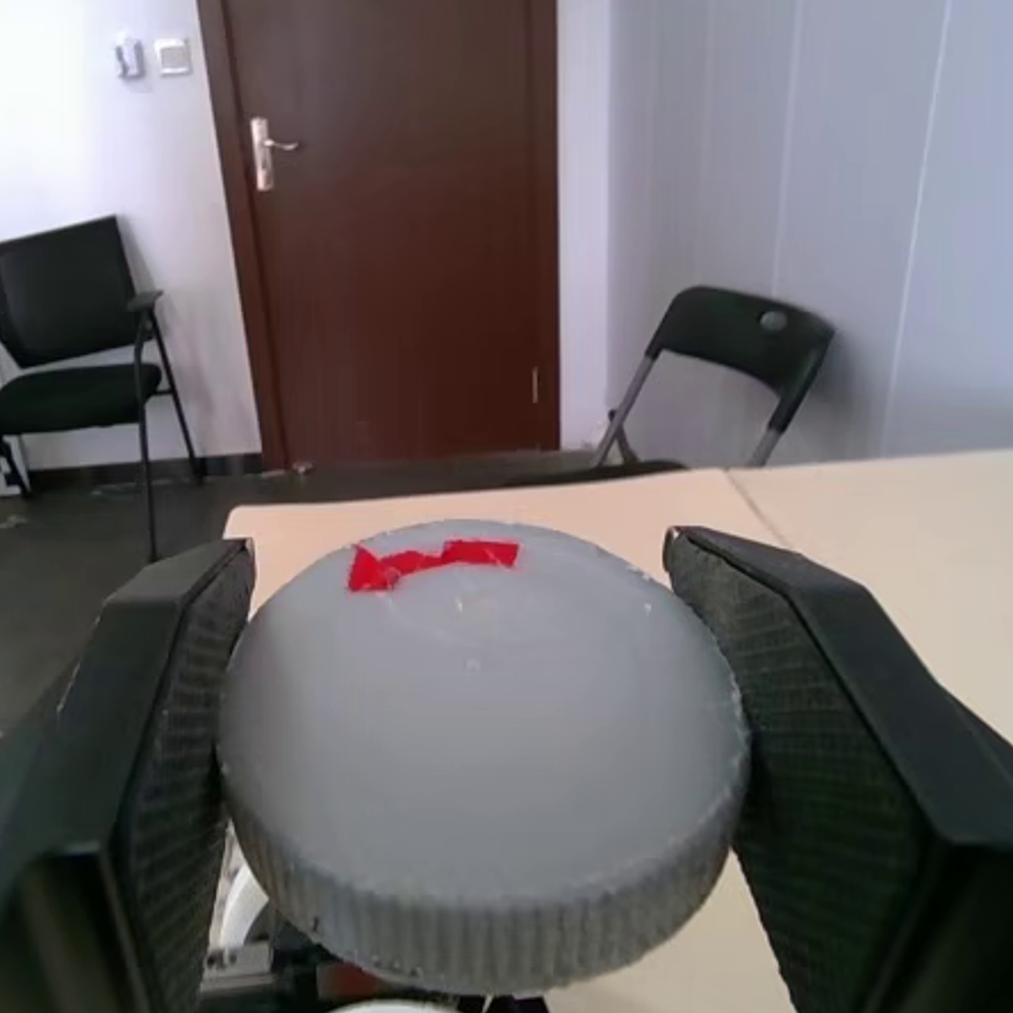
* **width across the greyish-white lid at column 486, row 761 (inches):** 2
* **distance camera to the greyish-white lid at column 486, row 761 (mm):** 75
